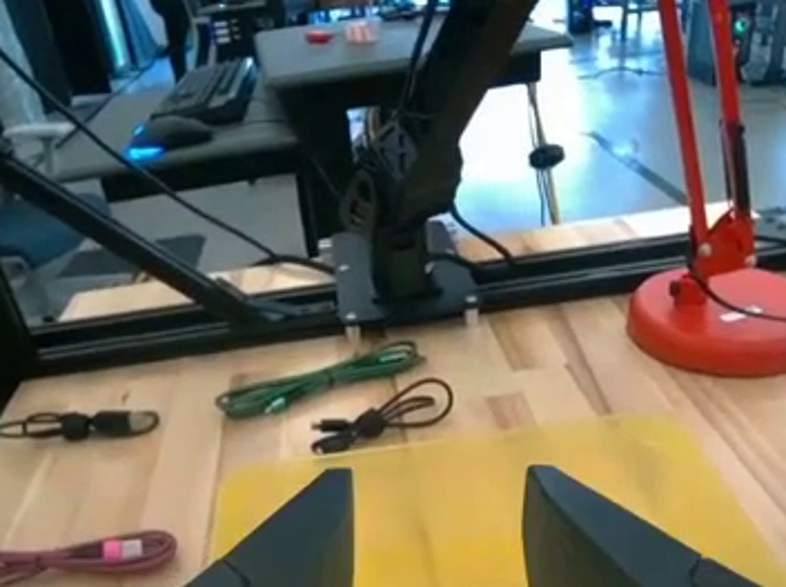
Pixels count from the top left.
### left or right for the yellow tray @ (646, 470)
right

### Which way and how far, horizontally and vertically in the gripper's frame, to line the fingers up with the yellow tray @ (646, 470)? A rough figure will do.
right by 146 millimetres, down by 143 millimetres

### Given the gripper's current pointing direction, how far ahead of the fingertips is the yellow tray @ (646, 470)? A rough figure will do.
275 millimetres

